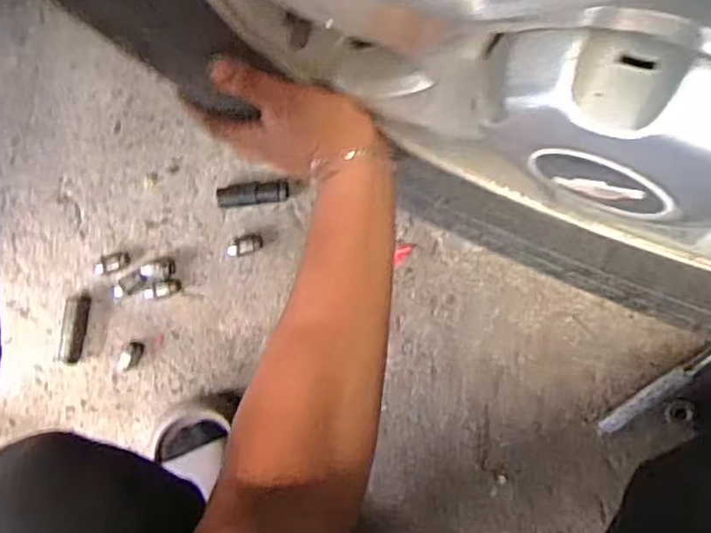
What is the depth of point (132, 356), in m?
0.760
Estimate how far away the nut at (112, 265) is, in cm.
76.6
